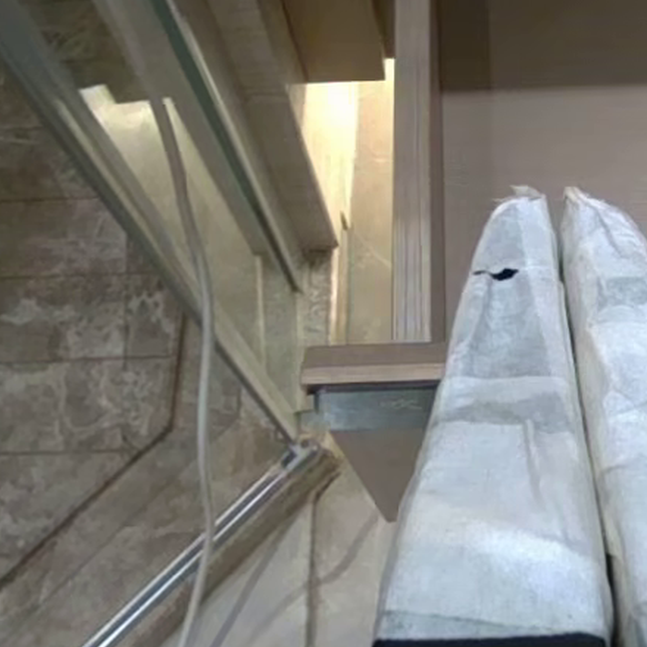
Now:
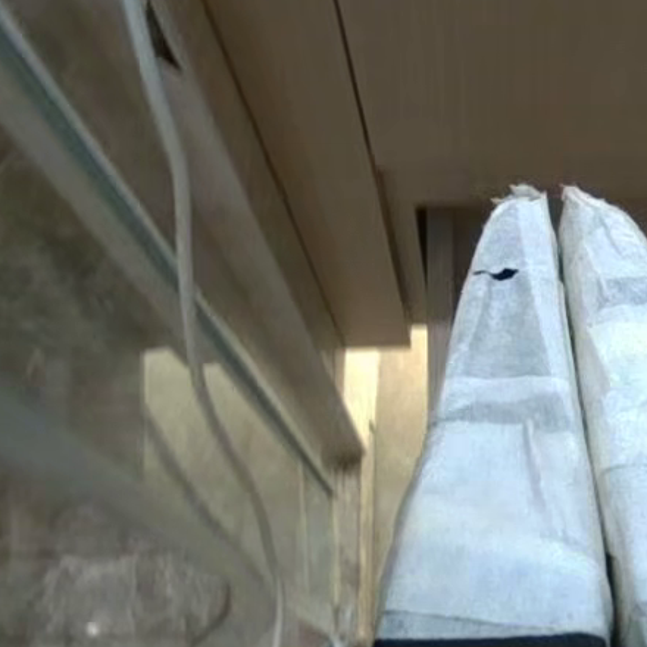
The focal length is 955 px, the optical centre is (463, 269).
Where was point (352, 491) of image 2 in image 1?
[320, 288]
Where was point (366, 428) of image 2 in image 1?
[340, 221]
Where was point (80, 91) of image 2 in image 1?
out of view
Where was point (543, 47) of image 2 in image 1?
out of view
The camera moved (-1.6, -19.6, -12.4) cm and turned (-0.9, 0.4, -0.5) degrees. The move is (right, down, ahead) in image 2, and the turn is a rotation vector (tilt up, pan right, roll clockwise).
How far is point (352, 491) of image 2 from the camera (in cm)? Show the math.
Same point in image 1: (320, 288)
Lens distortion: small
Corrected for the turn = (320, 288) rotated by (0.9, -0.4, 0.5) degrees = (313, 272)
Shift in y = 272 - 491 = -219 px
Pixels from centre = 272 - 269 = 3 px
Depth = (focal length · move down - pixels from centre · move ahead) / shift = (955 · (-19.6) - 3 · (-12.4)) / (-219) = (-18718 - (-37.2)) / (-219) = -18680.8 / (-219) = 85.3 cm
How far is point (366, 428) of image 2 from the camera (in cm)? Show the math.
Same point in image 1: (340, 221)
Lens distortion: small
Corrected for the turn = (340, 221) rotated by (0.9, -0.4, 0.5) degrees = (334, 205)
Shift in y = 205 - 428 = -223 px
Pixels from centre = 205 - 269 = -64 px
Depth = (focal length · move down - pixels from centre · move ahead) / shift = (955 · (-19.6) - (-64) · (-12.4)) / (-223) = (-18718 - 793.6) / (-223) = -19511.6 / (-223) = 87.5 cm
